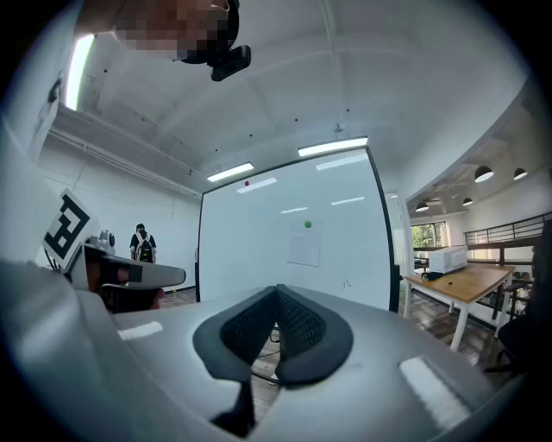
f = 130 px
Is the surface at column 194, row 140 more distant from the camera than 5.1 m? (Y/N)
N

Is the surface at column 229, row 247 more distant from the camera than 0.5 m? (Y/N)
Y

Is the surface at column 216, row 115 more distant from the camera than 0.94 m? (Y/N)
Y

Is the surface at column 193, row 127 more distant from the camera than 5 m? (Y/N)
N

